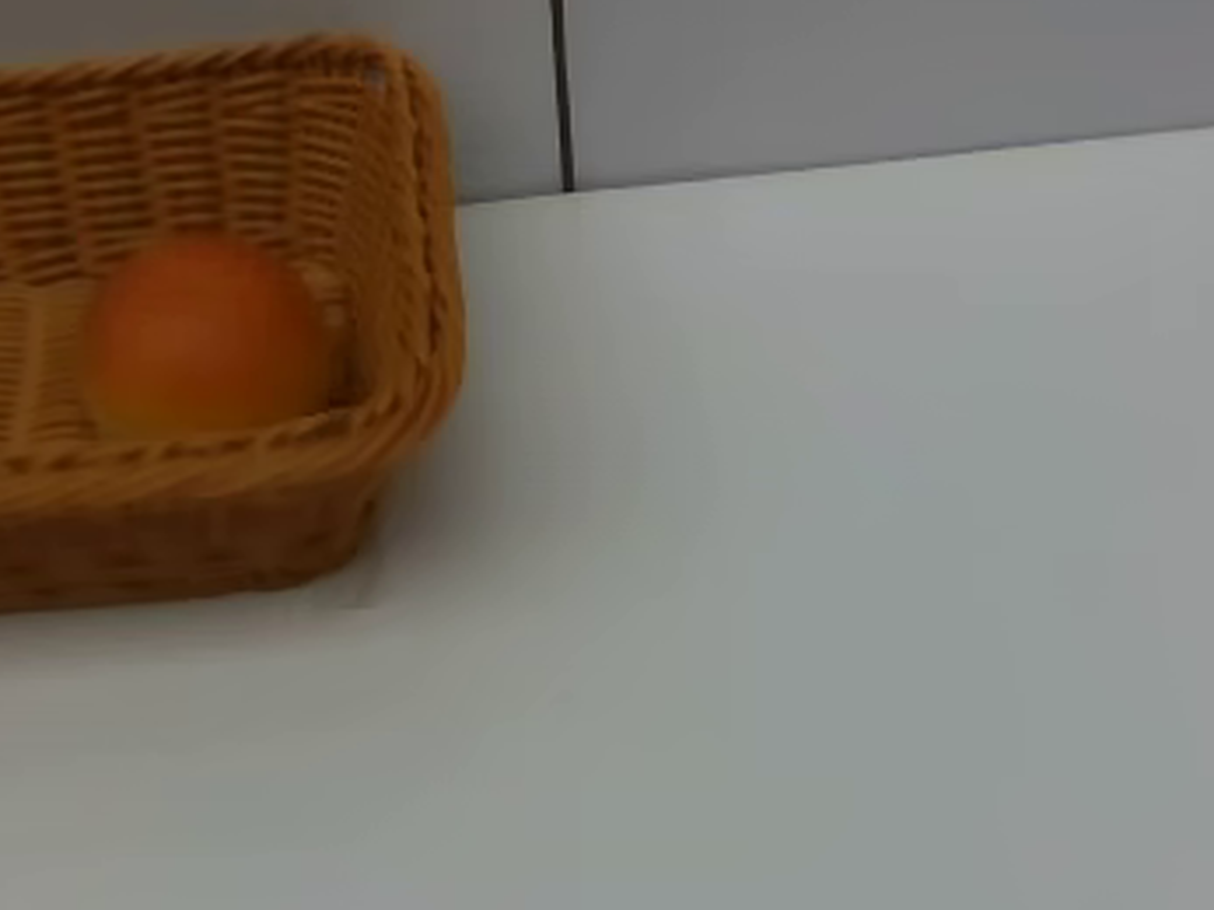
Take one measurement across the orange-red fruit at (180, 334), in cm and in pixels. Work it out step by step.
Physical size ≈ 6.1 cm
Edge pixels: (85, 345), (318, 320)
Apparent size = √((318 − 85)² + (345 − 320)²) = 234 px
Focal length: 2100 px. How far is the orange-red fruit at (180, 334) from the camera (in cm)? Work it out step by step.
Distance = focal length × physical size ÷ apparent size = 2100 × 6.1 ÷ 234 = 54.7 cm
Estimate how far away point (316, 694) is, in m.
0.530
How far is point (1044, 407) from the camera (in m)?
0.587
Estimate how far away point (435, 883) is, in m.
0.484
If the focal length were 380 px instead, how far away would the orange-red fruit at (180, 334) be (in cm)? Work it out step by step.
Distance = focal length × physical size ÷ apparent size = 380 × 6.1 ÷ 234 = 9.9 cm
